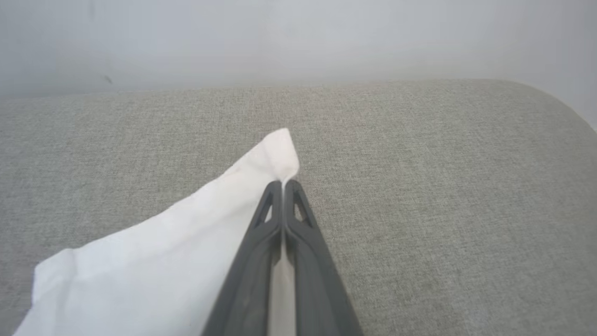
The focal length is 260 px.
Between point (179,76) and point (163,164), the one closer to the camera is point (163,164).
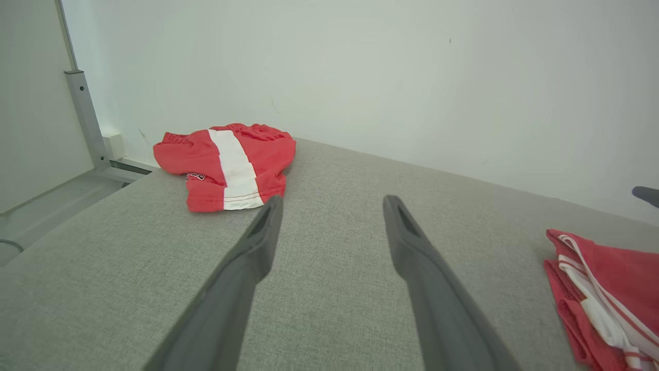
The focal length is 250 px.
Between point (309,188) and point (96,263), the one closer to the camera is point (96,263).
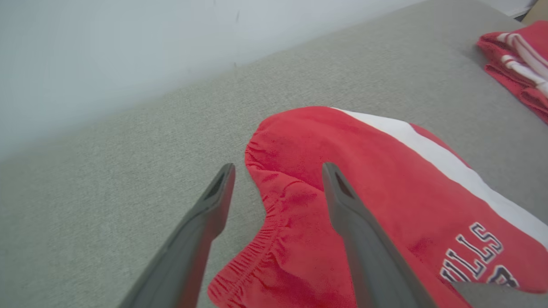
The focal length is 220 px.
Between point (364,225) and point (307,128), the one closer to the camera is point (364,225).
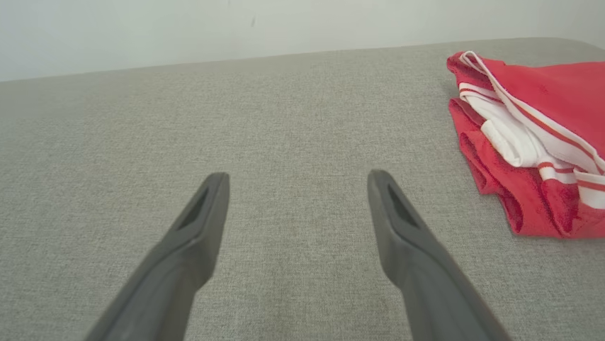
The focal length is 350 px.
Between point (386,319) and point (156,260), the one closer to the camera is point (156,260).
